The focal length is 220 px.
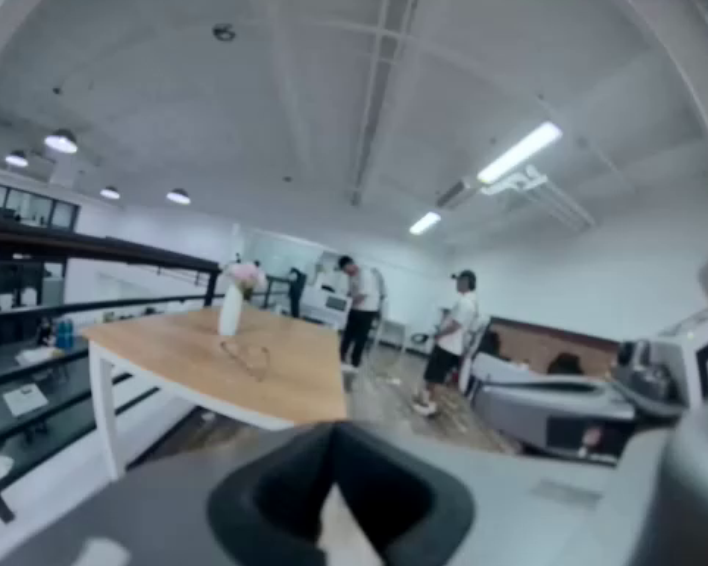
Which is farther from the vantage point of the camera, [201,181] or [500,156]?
[201,181]

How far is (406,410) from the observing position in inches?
84.85

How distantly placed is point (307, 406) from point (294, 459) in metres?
0.456

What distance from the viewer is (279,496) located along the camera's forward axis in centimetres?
5.2

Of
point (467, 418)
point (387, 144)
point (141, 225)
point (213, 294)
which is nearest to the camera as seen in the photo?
point (213, 294)

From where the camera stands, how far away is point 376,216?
571.6 cm

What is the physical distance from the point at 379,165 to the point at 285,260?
309.2cm

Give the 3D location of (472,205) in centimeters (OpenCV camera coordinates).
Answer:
(227.3, -152.3, 400.2)

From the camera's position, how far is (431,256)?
235.46 inches

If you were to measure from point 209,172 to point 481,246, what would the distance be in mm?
6749

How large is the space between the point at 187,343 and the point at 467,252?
20.412 feet

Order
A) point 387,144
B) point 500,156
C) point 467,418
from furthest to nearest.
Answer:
1. point 387,144
2. point 467,418
3. point 500,156

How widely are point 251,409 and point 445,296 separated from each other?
615.5cm

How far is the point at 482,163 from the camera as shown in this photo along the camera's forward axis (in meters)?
3.064

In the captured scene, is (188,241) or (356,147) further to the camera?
(188,241)

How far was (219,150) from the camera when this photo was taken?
12.285ft

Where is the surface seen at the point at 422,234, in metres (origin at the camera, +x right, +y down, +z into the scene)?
(1.853, -1.330, 5.944)

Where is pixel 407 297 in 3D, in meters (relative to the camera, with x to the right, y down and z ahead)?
(1.433, 0.377, 5.849)

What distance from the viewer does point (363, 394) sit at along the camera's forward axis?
2291 mm

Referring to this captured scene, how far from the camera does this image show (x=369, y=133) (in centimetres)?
306.7

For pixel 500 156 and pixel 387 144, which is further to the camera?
pixel 387 144

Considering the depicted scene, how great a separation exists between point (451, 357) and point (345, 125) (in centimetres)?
351.0

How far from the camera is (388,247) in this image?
578.9 cm
